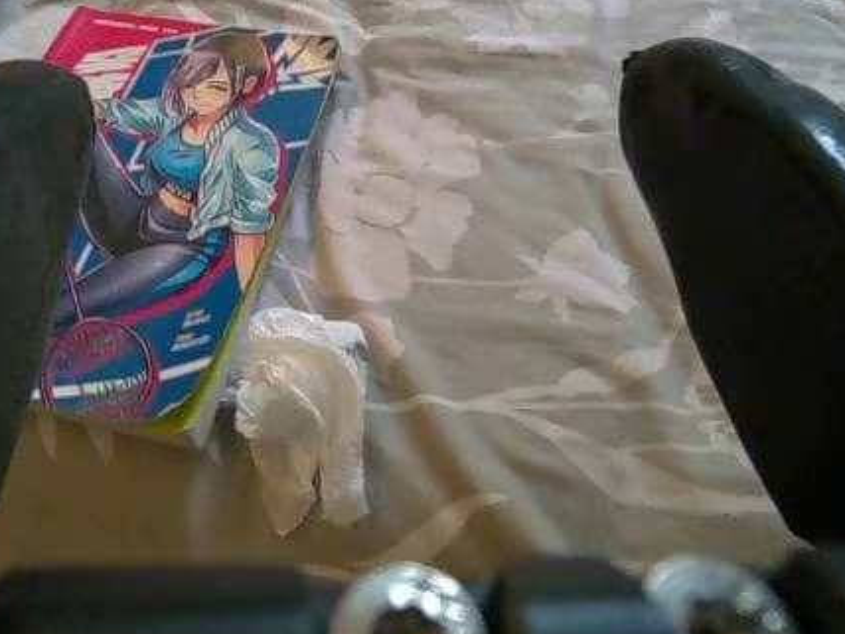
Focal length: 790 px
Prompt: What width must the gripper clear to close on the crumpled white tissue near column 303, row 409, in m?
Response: 0.045 metres.

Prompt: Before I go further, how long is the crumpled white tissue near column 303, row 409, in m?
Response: 0.074 metres.

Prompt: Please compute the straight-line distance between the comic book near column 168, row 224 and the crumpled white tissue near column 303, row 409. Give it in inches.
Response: 3.8 inches.

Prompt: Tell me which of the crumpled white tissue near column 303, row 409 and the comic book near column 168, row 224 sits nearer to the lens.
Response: The crumpled white tissue.

